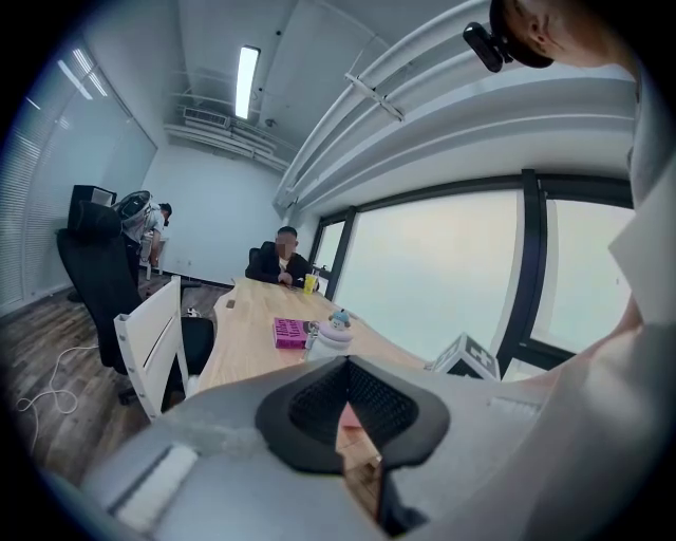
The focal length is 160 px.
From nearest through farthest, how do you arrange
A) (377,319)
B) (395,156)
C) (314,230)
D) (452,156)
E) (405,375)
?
(405,375)
(452,156)
(395,156)
(377,319)
(314,230)

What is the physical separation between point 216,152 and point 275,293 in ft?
11.577

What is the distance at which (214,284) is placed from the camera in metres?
2.685

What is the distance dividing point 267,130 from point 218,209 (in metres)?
1.763

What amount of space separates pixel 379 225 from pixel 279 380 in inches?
60.90

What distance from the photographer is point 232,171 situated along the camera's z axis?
253.0 cm

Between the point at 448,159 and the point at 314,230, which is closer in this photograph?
the point at 448,159

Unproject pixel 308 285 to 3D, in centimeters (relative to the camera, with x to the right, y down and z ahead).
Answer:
(-25.6, 10.9, 127.3)

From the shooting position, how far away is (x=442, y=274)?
2.975ft

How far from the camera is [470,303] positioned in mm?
726

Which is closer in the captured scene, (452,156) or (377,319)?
(452,156)

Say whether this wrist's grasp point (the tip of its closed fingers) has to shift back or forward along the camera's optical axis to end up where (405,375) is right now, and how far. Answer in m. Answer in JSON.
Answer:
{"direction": "back", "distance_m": 0.034}

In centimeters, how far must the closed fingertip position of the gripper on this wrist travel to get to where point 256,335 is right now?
46.1

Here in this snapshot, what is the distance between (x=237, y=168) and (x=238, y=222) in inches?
44.90

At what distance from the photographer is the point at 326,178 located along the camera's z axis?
174.3cm

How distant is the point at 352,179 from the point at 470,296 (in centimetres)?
142.0

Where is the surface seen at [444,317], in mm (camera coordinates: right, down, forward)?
(620, 270, 838)

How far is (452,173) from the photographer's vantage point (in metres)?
0.797

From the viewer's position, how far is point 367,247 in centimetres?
156.9

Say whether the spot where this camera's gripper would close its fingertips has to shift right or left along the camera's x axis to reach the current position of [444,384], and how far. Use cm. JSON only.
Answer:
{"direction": "right", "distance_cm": 4.1}

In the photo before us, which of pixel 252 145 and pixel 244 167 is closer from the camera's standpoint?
pixel 252 145

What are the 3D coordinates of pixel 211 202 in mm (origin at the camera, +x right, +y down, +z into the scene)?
(-2490, -1359, 2441)

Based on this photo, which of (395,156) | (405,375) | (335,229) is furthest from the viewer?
(335,229)

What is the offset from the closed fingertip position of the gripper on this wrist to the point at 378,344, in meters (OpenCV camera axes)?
(0.156, 0.260, 0.532)

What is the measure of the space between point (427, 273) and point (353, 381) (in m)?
1.072

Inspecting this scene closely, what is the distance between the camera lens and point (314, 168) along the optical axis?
155.1 centimetres

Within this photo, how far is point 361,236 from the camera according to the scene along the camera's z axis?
5.508 ft
